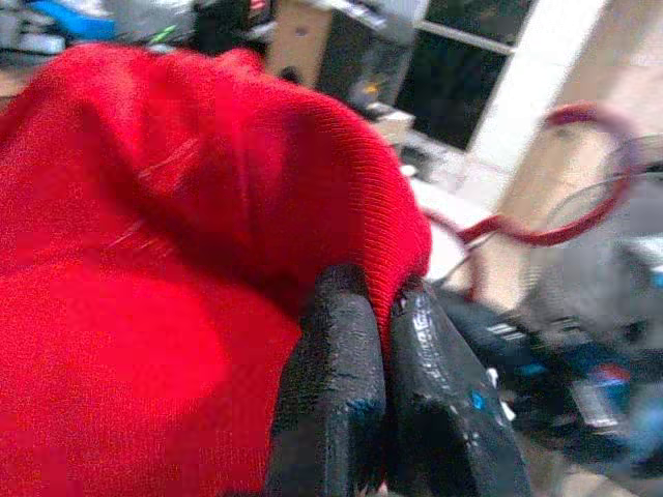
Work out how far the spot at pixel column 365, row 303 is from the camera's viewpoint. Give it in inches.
2.8 inches
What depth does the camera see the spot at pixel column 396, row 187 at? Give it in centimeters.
8.3 centimeters
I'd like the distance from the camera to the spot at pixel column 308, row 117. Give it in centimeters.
9.7 centimeters
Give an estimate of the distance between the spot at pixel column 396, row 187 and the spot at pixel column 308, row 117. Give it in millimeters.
30 millimeters
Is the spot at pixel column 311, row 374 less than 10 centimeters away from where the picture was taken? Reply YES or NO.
YES
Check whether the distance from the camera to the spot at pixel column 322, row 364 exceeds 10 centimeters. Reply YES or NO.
NO
